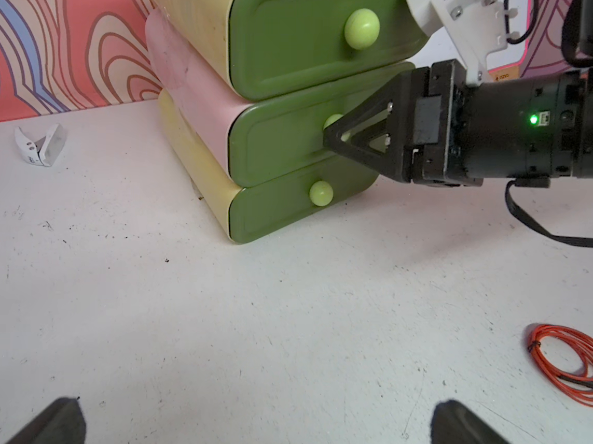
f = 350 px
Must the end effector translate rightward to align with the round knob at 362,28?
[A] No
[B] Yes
[B] Yes
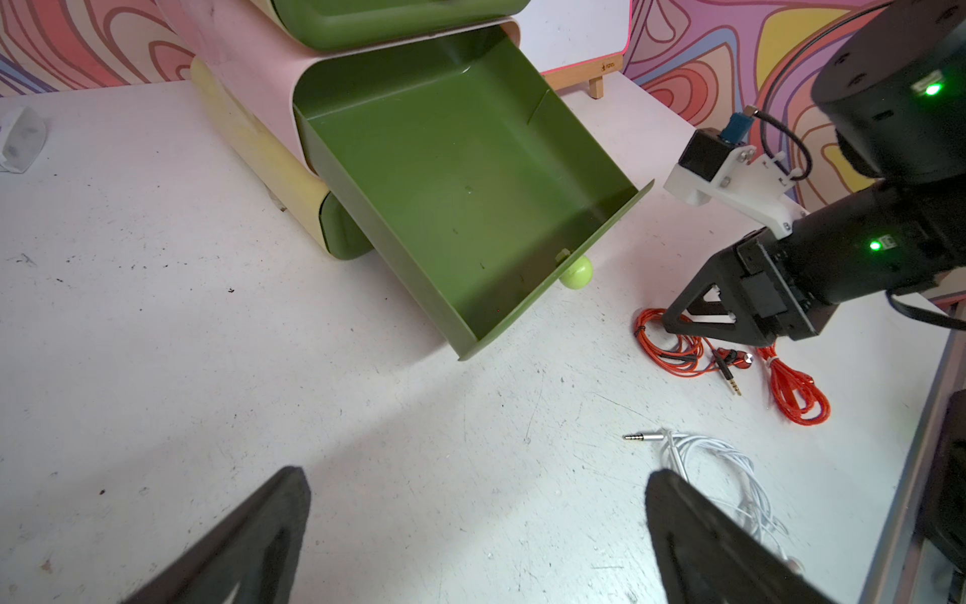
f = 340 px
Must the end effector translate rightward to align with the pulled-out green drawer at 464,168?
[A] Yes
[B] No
[B] No
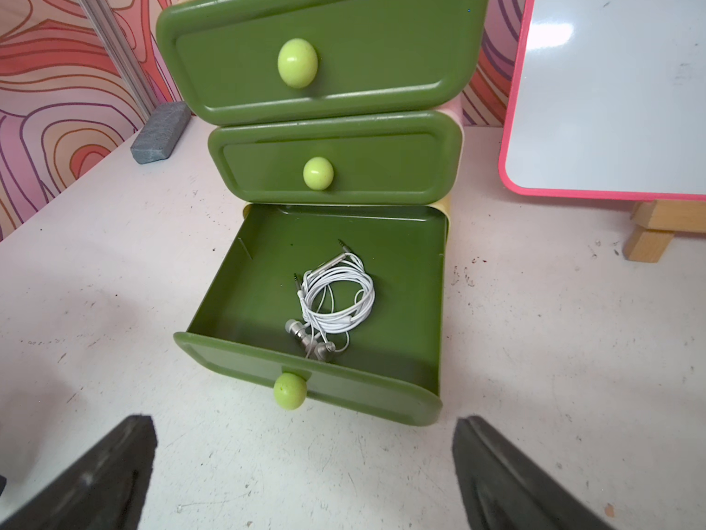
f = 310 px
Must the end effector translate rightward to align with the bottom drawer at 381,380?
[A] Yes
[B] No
[A] Yes
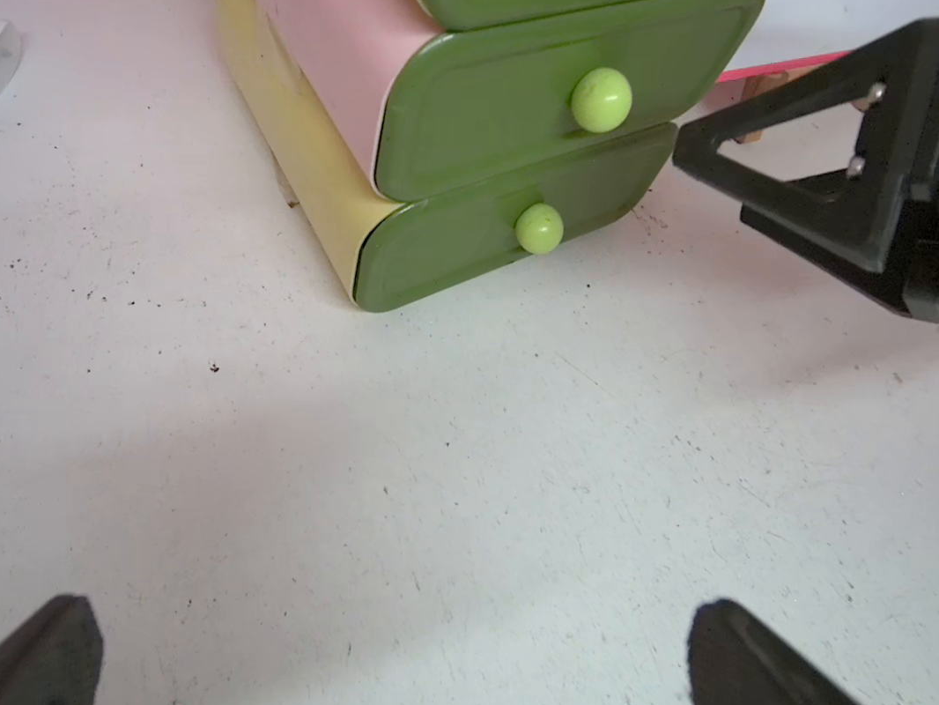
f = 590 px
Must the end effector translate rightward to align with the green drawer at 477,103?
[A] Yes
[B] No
[A] Yes
